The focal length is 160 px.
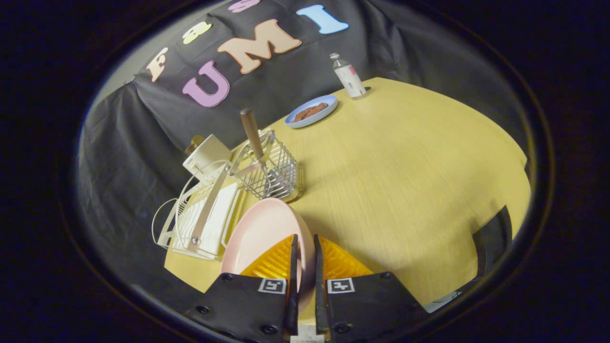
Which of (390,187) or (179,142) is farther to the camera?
(179,142)

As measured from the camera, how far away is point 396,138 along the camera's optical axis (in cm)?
23.0

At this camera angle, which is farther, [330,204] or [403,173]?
[330,204]

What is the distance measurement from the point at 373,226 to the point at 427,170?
111mm

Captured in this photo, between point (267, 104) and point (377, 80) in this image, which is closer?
point (377, 80)

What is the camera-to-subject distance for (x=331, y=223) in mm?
197

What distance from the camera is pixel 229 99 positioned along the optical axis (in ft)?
2.22

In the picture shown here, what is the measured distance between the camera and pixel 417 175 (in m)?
0.17

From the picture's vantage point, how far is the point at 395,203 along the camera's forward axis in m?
0.17

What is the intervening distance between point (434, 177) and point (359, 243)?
0.14 m

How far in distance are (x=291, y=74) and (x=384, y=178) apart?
2.394 ft

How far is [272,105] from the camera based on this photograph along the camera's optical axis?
2.415 ft

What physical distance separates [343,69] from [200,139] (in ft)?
2.11

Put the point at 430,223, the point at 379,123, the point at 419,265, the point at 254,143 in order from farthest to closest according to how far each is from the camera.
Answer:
the point at 379,123 > the point at 254,143 > the point at 430,223 > the point at 419,265

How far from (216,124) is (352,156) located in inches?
34.73

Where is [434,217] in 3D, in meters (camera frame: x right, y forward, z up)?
(0.138, 0.125, -0.051)

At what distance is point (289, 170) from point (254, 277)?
8.80 inches

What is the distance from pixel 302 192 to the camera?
267 mm

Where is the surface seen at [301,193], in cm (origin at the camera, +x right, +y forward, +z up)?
(-1.2, 26.7, -3.1)

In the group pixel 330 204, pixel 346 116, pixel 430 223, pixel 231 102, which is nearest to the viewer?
pixel 430 223

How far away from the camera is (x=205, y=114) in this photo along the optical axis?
0.71 meters

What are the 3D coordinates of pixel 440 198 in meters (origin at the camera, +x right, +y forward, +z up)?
(0.154, 0.133, -0.028)

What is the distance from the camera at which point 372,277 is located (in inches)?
2.59
